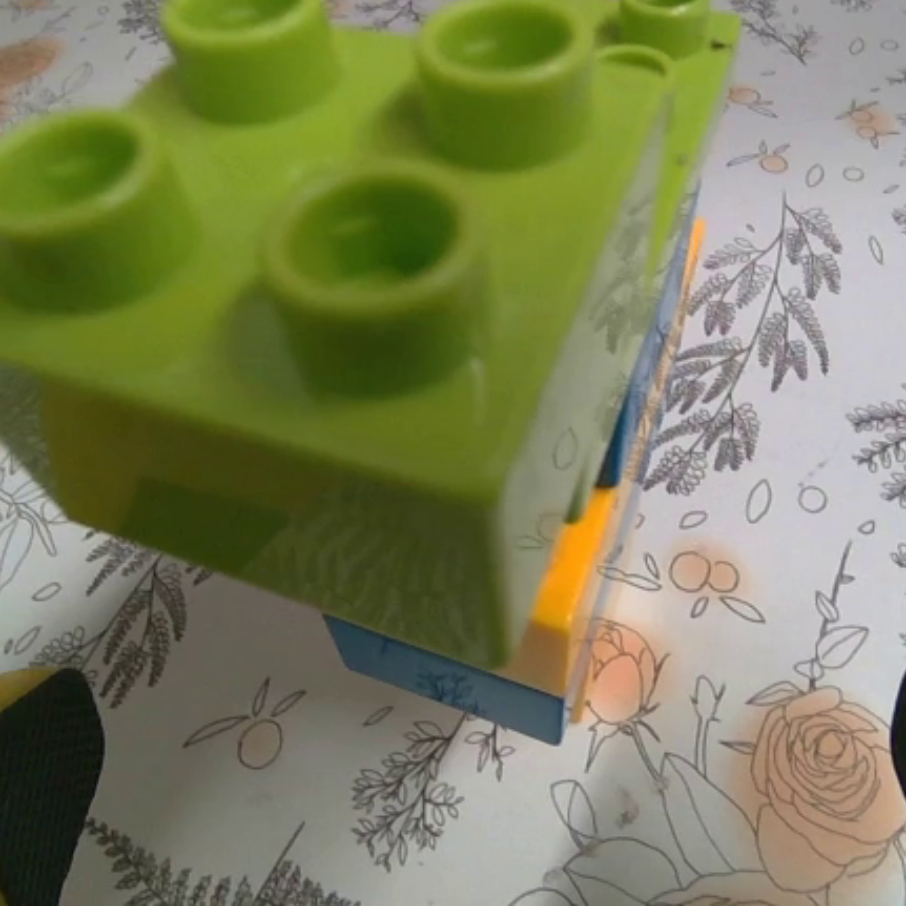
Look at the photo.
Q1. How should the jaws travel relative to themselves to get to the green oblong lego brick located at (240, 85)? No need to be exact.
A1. Head 1 inch to the left, 3 inches up and 1 inch back.

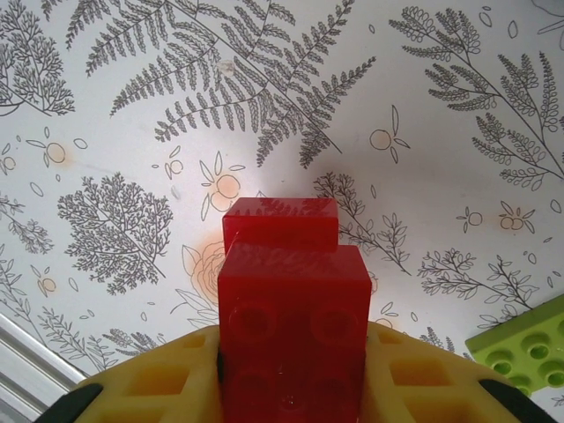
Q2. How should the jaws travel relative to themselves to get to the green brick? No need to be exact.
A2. Head 4 inches to the right, 2 inches down and 1 inch forward.

